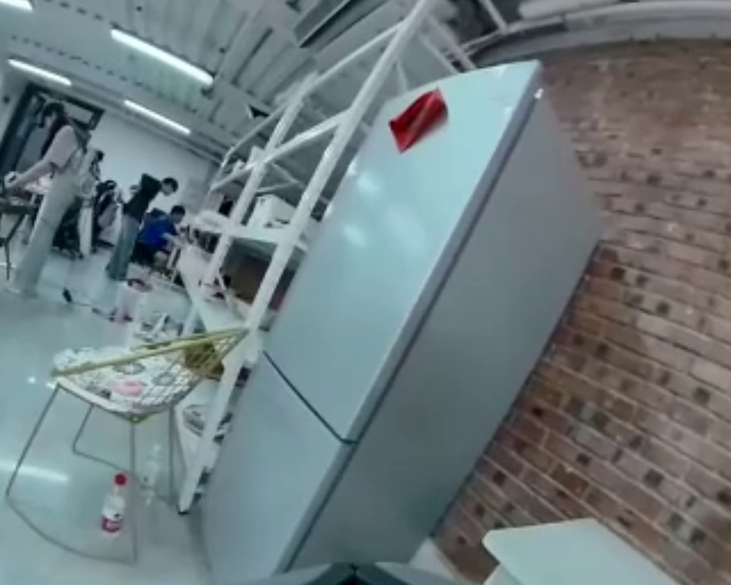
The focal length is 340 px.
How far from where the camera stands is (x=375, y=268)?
729 mm

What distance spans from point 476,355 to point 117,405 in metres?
0.826

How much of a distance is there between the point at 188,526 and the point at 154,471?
9.03 inches

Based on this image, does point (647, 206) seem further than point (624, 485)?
Yes

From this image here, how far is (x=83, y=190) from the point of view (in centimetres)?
226.7

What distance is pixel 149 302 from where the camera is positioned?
2.448 m

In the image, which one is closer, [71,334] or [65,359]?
[65,359]

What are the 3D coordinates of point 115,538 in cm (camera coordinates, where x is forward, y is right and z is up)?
(70.0, -75.6, -67.9)

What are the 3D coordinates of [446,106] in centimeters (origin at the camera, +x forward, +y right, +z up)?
(78.6, 18.2, 43.2)

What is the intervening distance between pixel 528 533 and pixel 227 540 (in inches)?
32.03

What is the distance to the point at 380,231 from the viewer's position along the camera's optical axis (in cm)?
77.0

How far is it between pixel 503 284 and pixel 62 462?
4.877ft

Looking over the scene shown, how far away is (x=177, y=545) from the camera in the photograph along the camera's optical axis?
0.803 m

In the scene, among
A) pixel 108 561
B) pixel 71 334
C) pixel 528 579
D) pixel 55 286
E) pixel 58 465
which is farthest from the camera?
pixel 55 286

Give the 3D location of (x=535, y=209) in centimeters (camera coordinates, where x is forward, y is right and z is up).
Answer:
(74.4, 36.8, 19.5)

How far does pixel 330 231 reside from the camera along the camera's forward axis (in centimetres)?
95.1

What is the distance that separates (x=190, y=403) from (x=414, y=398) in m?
1.173

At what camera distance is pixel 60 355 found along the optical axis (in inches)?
28.68

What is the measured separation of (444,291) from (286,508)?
0.562m

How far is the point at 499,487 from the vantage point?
34.32 inches

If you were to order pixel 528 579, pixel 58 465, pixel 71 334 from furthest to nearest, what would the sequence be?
pixel 71 334
pixel 58 465
pixel 528 579

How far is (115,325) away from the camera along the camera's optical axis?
2.424 m

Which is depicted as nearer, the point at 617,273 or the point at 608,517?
the point at 608,517
